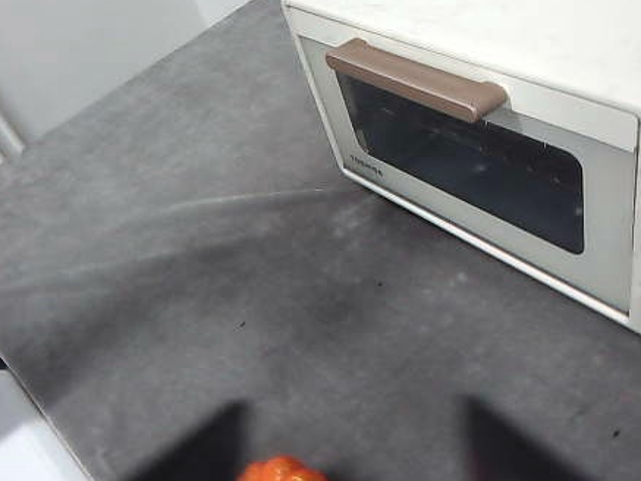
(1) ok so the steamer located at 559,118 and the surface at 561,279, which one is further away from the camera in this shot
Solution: the surface at 561,279
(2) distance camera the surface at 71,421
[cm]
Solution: approx. 54.0 centimeters
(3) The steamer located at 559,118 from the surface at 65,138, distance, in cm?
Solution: approx. 68.8 centimeters
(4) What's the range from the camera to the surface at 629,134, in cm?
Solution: approx. 32.2 centimeters
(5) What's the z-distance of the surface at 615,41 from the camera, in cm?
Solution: approx. 34.6 centimeters
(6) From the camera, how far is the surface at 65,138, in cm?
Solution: approx. 86.7 centimeters
